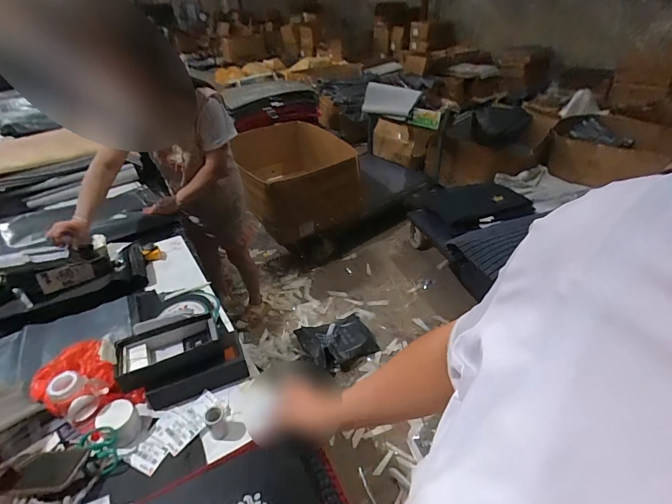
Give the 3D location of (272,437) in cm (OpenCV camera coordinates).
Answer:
(-12.5, 36.2, 70.6)

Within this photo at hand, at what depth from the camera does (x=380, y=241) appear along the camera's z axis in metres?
2.539

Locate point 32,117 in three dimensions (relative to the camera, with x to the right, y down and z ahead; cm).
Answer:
(-175.2, -77.7, 208.3)

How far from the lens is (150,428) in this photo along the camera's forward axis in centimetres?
75.2

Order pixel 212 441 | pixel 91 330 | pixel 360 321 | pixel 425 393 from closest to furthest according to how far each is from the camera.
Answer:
1. pixel 425 393
2. pixel 212 441
3. pixel 91 330
4. pixel 360 321

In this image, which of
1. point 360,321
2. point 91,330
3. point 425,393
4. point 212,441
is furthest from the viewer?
point 360,321

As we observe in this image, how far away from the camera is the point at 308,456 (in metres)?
0.664

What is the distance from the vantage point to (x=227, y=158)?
59.82 inches

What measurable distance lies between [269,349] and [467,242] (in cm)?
110.3

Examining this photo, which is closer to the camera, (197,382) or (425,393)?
(425,393)

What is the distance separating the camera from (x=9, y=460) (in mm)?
698

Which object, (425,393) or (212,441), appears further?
(212,441)

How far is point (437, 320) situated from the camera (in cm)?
194.4

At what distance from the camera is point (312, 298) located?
208.8 centimetres

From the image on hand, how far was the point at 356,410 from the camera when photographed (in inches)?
20.80

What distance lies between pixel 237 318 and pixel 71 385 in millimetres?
1255

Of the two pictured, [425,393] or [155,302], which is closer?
[425,393]

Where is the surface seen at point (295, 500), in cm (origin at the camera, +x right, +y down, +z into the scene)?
(-6.9, 42.8, 62.2)

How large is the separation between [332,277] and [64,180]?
1.404 metres

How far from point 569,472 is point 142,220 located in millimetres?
1513

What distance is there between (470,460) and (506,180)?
2.792 m

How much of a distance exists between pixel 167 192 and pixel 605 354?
1.714 m

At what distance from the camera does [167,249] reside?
1.252m
